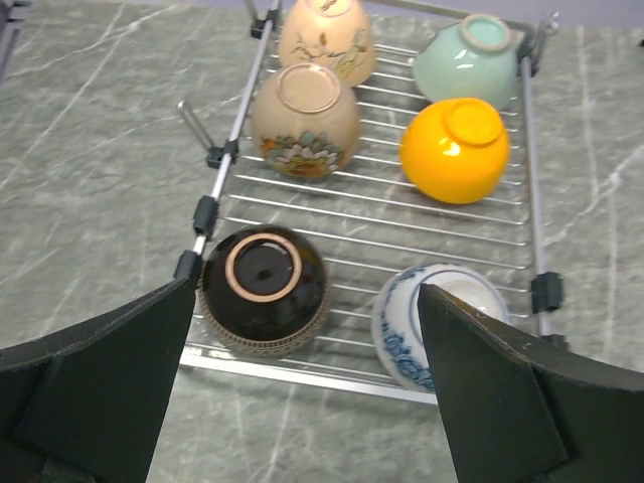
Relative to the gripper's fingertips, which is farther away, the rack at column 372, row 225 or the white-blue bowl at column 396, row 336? The rack.
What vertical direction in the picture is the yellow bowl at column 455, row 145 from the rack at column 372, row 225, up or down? Up.
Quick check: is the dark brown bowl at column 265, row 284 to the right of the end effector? Nope.
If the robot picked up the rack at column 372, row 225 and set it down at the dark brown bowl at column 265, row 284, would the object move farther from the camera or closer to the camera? Closer.
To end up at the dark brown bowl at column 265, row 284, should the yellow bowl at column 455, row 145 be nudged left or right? Left.
